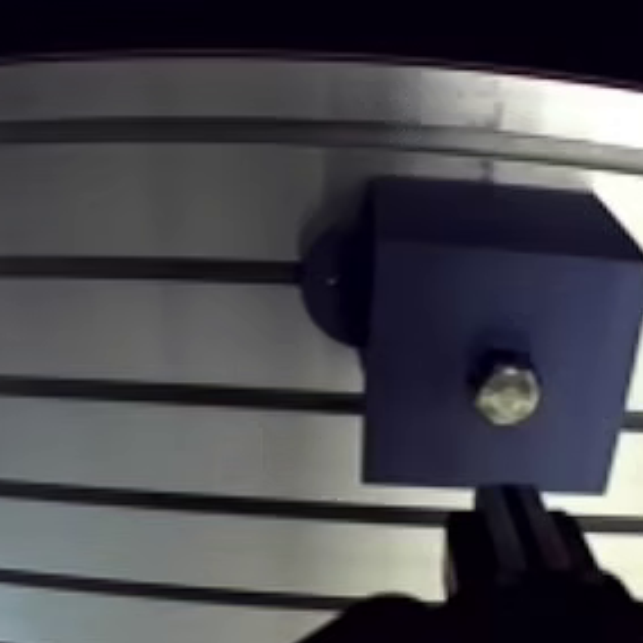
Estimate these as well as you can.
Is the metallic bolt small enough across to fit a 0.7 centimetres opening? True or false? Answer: false
